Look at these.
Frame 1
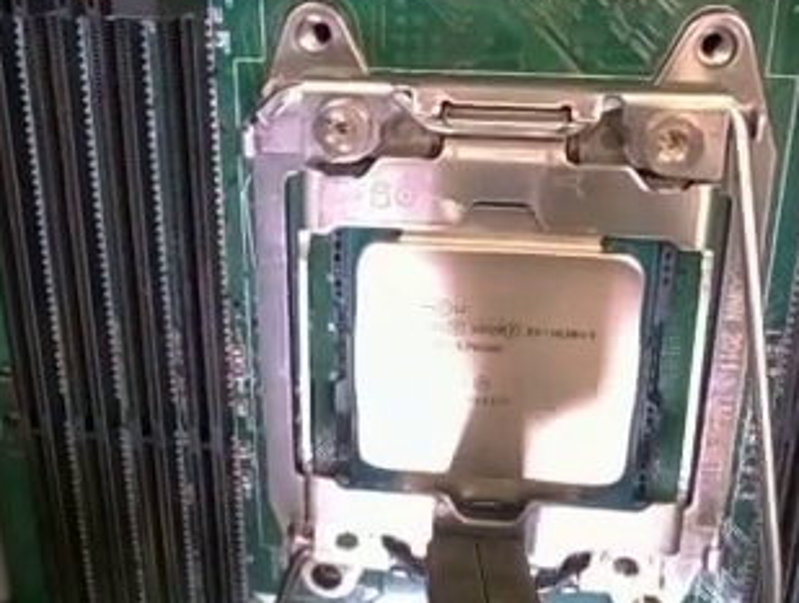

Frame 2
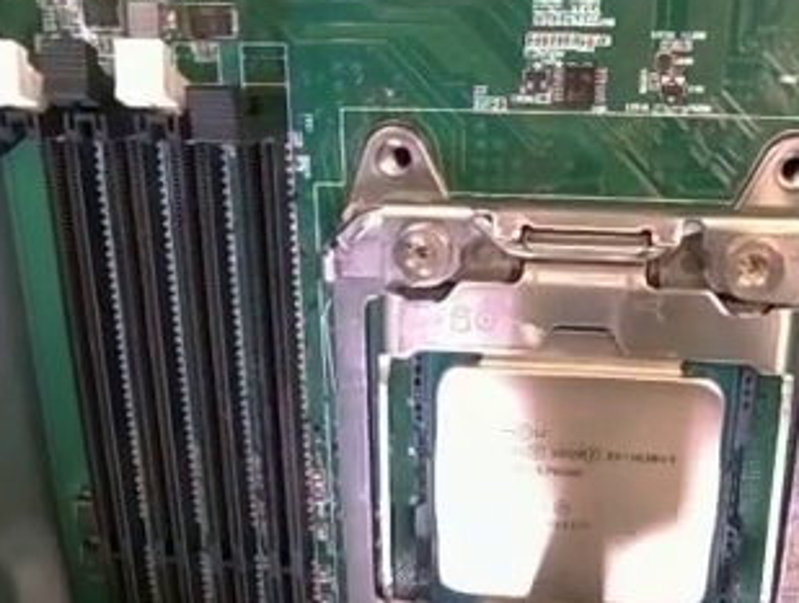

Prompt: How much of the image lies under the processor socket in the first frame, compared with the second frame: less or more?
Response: more

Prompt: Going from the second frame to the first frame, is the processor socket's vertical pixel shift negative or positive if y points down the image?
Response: negative

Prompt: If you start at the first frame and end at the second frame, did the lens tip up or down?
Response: up

